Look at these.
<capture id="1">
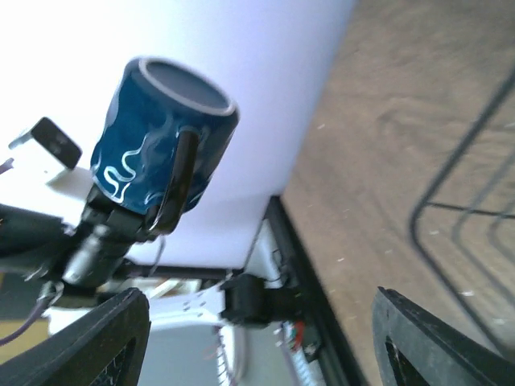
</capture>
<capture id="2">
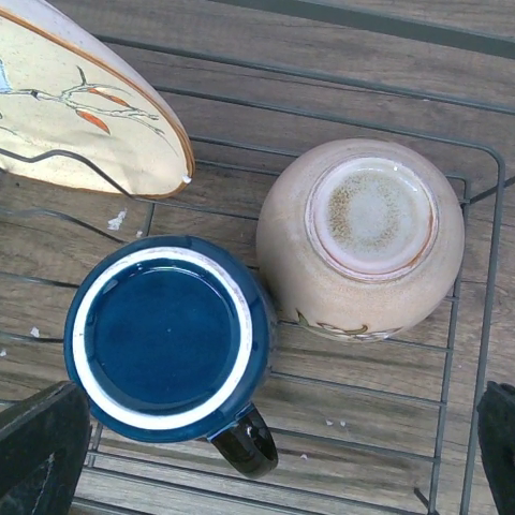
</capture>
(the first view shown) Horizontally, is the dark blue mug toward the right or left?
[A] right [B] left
[B] left
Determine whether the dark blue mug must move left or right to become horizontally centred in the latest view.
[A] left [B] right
[B] right
